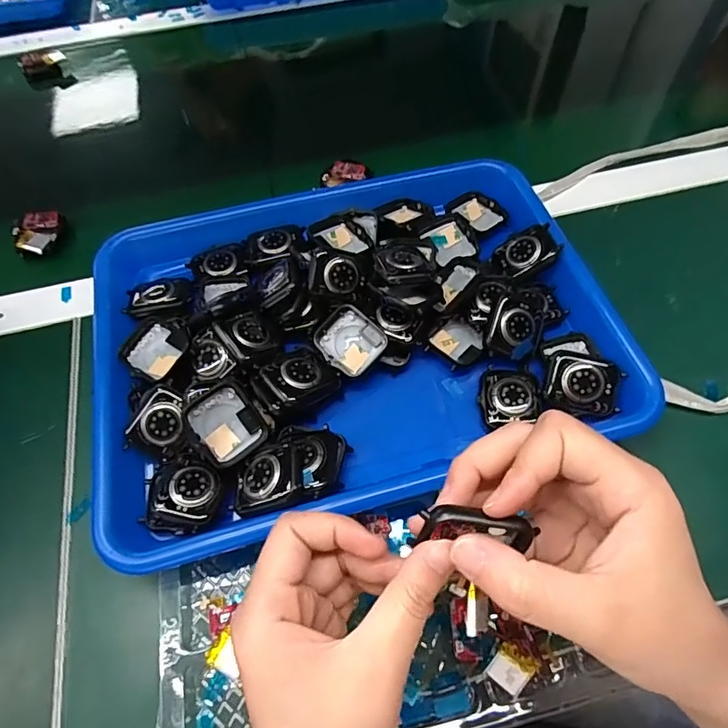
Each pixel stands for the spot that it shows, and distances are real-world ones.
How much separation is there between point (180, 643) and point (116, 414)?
0.131m

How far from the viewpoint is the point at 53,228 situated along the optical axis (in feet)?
1.411

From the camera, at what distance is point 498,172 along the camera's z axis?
39.7cm

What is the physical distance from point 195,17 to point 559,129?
164.5 cm

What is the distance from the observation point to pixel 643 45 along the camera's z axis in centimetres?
154.8

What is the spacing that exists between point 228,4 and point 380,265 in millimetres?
513

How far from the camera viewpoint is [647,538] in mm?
177

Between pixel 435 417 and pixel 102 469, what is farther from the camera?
pixel 435 417

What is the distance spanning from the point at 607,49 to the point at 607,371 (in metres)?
1.722

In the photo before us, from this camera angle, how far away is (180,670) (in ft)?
0.822

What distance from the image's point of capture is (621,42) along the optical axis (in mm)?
1542

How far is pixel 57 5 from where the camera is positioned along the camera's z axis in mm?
643

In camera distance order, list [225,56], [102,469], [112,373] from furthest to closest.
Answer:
[225,56], [112,373], [102,469]

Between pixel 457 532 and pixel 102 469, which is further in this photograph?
pixel 102 469

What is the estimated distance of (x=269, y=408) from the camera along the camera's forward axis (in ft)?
0.951

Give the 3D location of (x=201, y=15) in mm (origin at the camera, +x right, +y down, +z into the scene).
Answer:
(-205, -440, 628)

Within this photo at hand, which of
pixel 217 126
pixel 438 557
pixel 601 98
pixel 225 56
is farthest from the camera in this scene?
pixel 601 98

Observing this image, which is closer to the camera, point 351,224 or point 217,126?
point 351,224

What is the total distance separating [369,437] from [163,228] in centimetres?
23.0

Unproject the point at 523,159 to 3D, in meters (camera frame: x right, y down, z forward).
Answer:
(0.676, -0.863, 2.102)

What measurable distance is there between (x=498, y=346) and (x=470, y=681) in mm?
185

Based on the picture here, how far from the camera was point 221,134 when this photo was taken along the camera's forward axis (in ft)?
3.769

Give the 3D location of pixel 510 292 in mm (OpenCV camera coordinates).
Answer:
(96, -47, 325)
